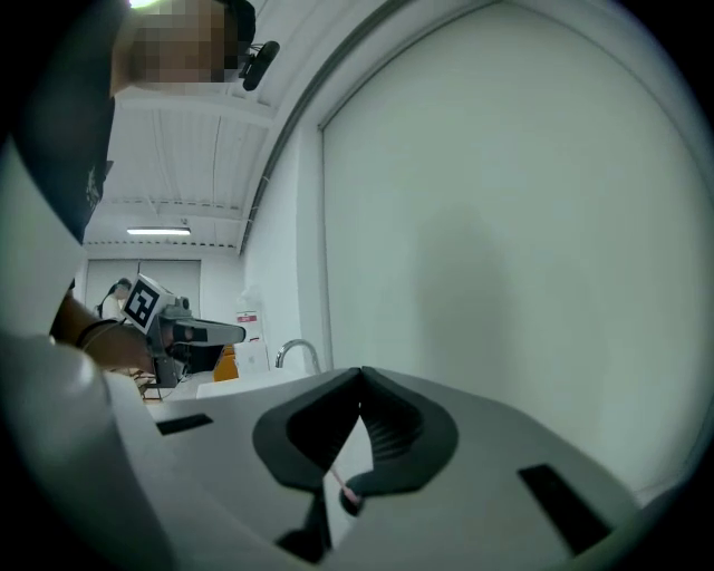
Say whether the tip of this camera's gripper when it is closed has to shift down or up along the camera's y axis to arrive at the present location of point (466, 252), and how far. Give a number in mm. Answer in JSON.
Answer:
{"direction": "up", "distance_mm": 134}

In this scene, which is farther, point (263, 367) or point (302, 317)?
point (263, 367)

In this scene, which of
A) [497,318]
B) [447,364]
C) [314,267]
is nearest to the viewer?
[497,318]

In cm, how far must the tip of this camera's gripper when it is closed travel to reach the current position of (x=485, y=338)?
39.8

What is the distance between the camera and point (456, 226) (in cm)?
40.0

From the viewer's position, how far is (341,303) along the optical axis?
787 mm

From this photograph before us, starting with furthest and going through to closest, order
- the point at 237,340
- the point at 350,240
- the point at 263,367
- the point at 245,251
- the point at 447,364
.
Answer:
the point at 245,251, the point at 263,367, the point at 350,240, the point at 447,364, the point at 237,340

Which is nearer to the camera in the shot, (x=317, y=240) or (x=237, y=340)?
(x=237, y=340)

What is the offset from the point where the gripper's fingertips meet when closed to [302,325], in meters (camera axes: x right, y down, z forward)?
(-0.269, 0.148, 0.690)

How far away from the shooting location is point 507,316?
1.008ft

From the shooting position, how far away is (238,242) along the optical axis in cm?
343.1

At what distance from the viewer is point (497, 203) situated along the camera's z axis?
0.318 meters

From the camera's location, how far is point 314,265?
88.4 cm

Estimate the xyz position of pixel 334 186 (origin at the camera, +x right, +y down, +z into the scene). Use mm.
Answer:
(-141, -557, 877)

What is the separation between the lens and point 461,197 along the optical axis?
38.6cm

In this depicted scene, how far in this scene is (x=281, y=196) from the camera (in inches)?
44.67

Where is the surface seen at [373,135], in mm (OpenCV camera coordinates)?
(68, -705, 642)

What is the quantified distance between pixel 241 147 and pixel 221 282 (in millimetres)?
3640

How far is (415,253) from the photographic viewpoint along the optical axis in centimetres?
49.8

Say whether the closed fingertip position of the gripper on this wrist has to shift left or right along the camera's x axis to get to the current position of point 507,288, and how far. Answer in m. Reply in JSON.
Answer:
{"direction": "right", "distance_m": 0.343}

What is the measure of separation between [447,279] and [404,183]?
0.364m

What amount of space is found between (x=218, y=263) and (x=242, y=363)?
3811 millimetres

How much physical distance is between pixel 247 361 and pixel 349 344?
4.170 ft

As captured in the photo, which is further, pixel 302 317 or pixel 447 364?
pixel 302 317

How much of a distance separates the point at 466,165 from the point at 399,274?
38.6 cm

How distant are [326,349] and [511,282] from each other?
2.708 feet

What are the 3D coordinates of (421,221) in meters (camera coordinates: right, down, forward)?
(0.191, -0.193, 0.481)
